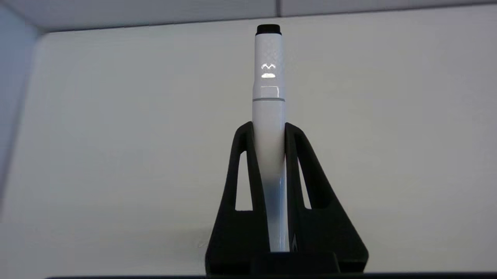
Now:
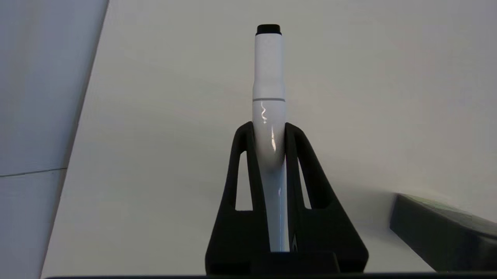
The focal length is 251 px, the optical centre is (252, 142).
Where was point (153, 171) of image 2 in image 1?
[59, 263]
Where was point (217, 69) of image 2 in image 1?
[99, 172]
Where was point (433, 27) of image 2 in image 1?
[229, 113]
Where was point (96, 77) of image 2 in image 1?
[8, 201]
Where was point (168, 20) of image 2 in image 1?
[61, 147]
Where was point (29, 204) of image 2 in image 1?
out of view
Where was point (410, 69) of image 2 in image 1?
[222, 142]
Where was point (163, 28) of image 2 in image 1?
[58, 153]
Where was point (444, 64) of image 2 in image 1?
hidden
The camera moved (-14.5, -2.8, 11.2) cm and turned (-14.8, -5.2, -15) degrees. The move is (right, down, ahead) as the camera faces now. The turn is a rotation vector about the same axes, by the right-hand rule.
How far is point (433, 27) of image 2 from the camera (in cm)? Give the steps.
In image 1: (229, 113)
Lens distortion: small
With the camera's turn undone = (229, 113) rotated by (14.8, 5.2, 15) degrees = (269, 42)
Disparity in x = 269 − 433 = -164 px
Pixels from centre = 269 − 252 = 17 px
Depth = (focal length × move right − pixels from centre × move ahead) / disparity = (251 × (-14.5) − 17 × 11.2) / (-164) = (-3639.5 − 190.4) / (-164) = -3829.9 / (-164) = 23.4 cm
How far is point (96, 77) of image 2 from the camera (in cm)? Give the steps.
In image 1: (8, 201)
Lens distortion: small
With the camera's turn undone = (8, 201) rotated by (14.8, 5.2, 15) degrees = (49, 77)
Disparity in x = 49 − 96 = -47 px
Pixels from centre = 49 − 252 = -203 px
Depth = (focal length × move right − pixels from centre × move ahead) / disparity = (251 × (-14.5) − (-203) × 11.2) / (-47) = (-3639.5 − (-2273.6)) / (-47) = -1365.9 / (-47) = 29.1 cm
